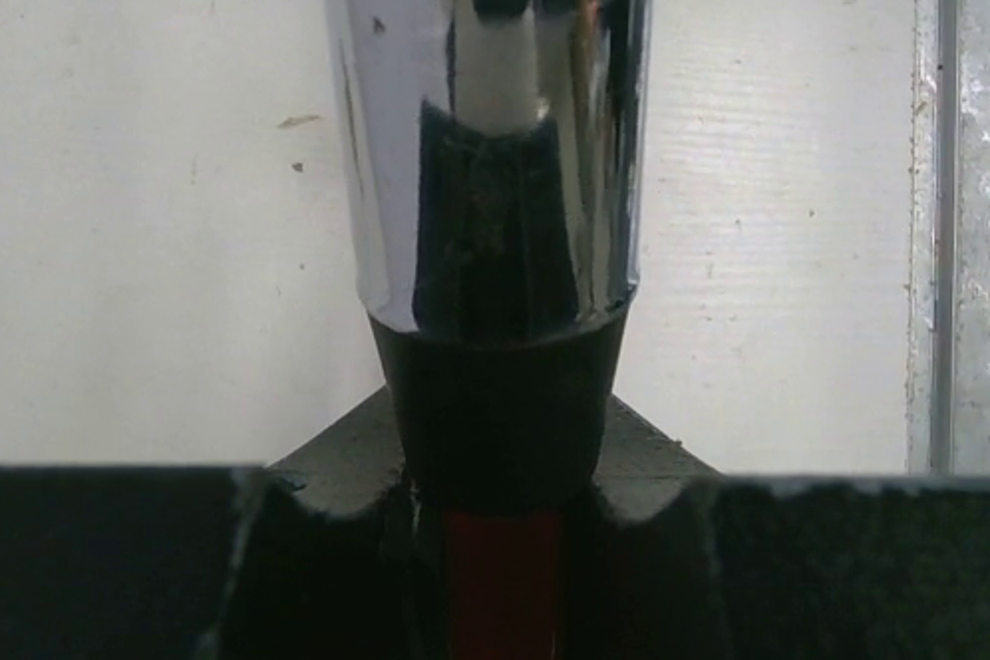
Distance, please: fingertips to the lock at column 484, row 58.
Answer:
around 9.8cm
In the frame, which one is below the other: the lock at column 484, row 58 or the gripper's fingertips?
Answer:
the gripper's fingertips
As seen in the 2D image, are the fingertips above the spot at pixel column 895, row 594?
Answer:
yes
